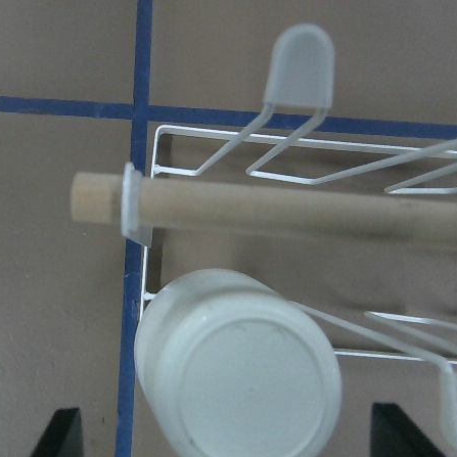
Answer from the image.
I want to touch the IKEA cup at [243, 404]. How should I move, in my own frame? Report lengths in cm. Roughly is fine. Format: JSON Use signs: + is left and up and forward.
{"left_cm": 0, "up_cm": 1, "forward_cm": -2}

